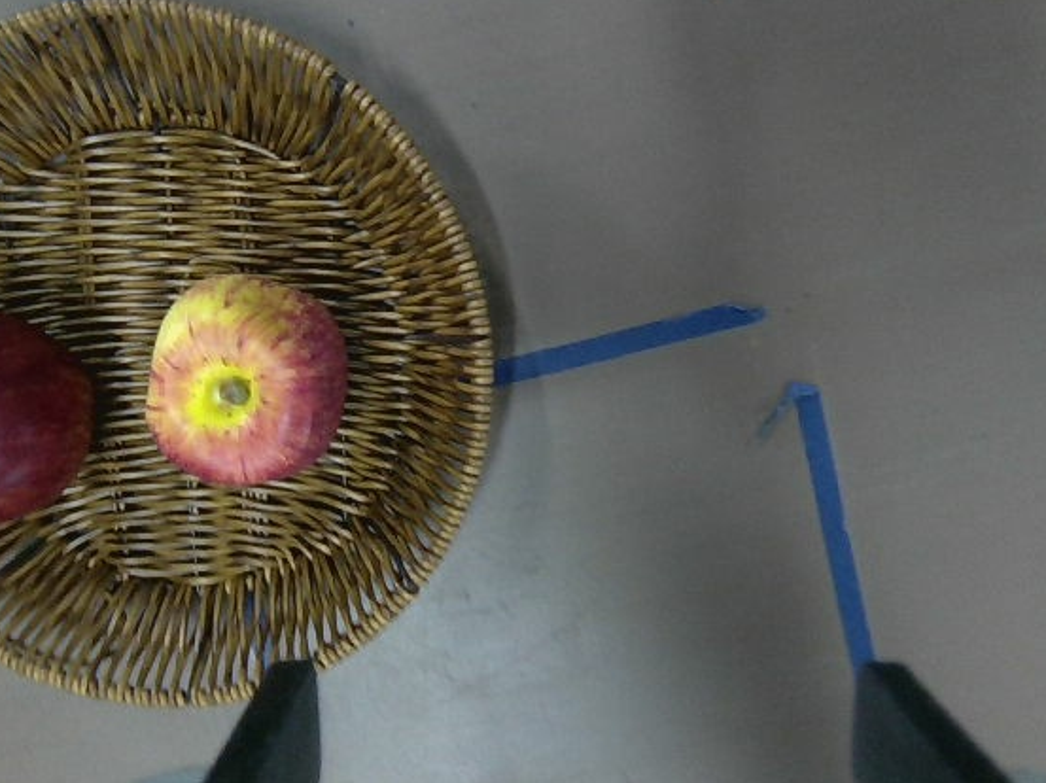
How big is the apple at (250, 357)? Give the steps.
True size ≈ 6.9 cm
Edge pixels: (235, 485), (260, 277)
Apparent size = √((260 - 235)² + (485 - 277)²) = 209 px
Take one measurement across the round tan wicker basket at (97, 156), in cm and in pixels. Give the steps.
True size ≈ 24.6 cm
Edge pixels: (188, 6), (188, 702)
Apparent size = 702 - 6 = 696 px
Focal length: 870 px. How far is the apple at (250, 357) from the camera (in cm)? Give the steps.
Depth = focal length · true size / apparent size = 870 · 6.9 / 209 = 28.7 cm
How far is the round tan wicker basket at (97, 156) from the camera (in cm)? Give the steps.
Depth = focal length · true size / apparent size = 870 · 24.6 / 696 = 30.8 cm
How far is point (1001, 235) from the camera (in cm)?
32.9
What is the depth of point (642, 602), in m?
0.352
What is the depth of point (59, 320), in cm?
34.0
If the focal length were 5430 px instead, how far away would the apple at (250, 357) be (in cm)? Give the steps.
Depth = focal length · true size / apparent size = 5430 · 6.9 / 209 = 179.3 cm
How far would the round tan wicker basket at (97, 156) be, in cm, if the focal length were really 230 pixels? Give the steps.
Depth = focal length · true size / apparent size = 230 · 24.6 / 696 = 8.1 cm
